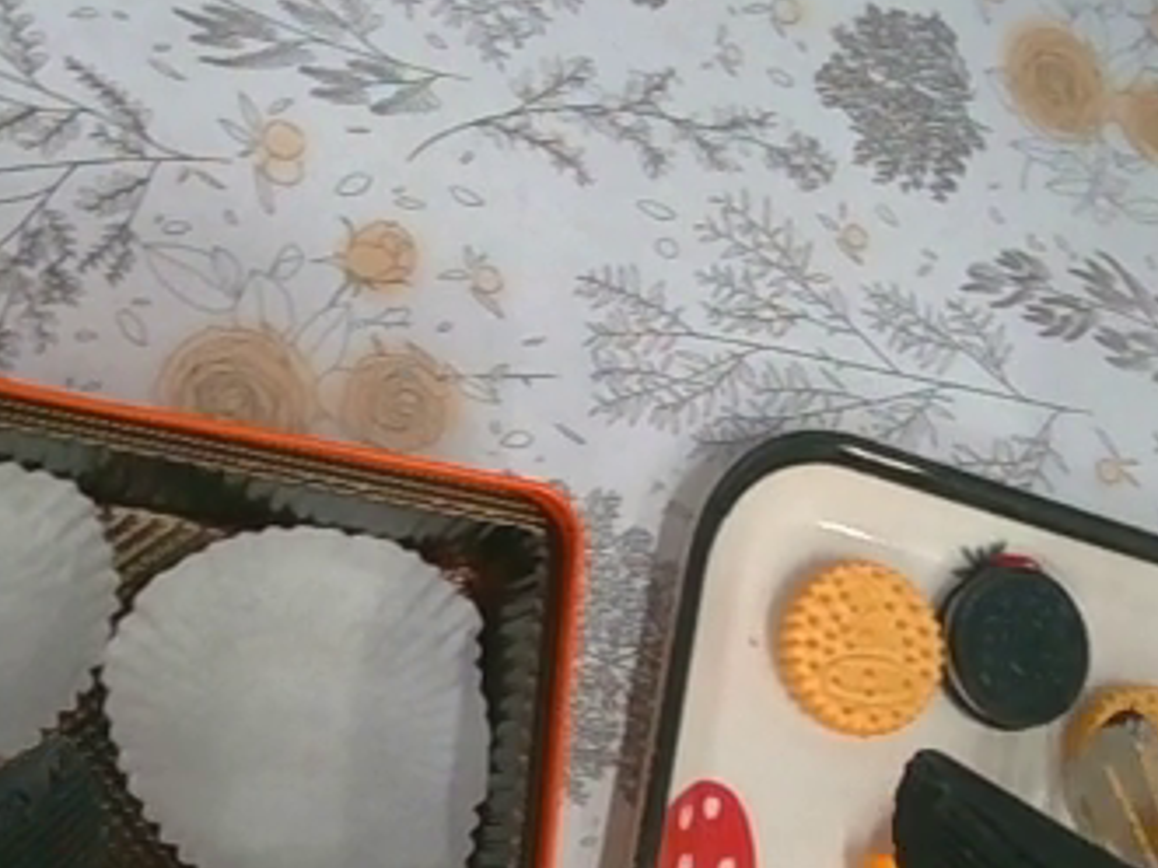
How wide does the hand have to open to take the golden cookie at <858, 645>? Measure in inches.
1.9 inches
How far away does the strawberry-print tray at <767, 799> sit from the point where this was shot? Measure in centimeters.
40.1 centimeters
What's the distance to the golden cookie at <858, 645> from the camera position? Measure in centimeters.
40.5 centimeters
